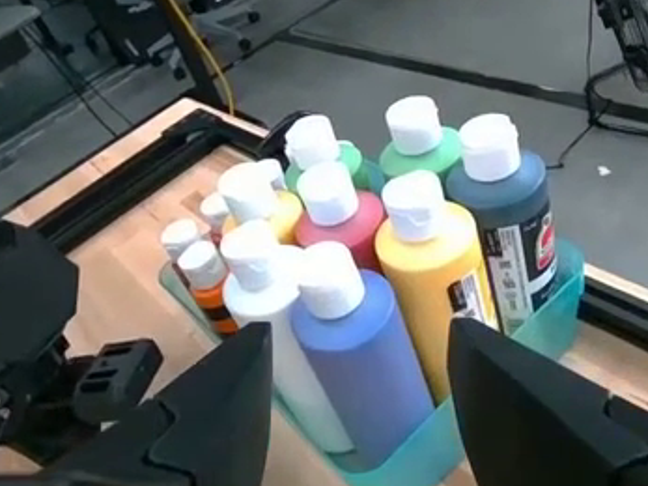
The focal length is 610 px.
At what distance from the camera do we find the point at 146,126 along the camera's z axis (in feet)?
2.748

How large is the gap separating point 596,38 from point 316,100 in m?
1.100

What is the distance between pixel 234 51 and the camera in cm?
321.8

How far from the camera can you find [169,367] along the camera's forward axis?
0.485 m

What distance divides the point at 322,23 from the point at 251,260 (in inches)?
123.76

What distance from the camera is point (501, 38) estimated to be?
8.035 ft

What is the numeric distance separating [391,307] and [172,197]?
0.463 meters

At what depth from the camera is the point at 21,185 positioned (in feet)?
9.481

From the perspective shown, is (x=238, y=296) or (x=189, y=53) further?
(x=189, y=53)

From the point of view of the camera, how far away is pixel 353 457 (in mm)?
354

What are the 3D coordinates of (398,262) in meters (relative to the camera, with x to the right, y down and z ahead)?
(0.035, 0.009, 0.286)

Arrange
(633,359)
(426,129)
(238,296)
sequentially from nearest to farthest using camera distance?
(238,296) < (426,129) < (633,359)

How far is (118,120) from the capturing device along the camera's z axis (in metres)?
3.100

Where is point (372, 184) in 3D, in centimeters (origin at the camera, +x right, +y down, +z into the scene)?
(2.9, -3.5, 35.9)

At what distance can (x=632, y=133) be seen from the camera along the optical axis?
1784mm

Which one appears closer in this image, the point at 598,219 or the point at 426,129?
the point at 426,129

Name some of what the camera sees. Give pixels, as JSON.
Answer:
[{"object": "green tray", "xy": [525, 341]}]

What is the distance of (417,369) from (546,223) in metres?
0.100
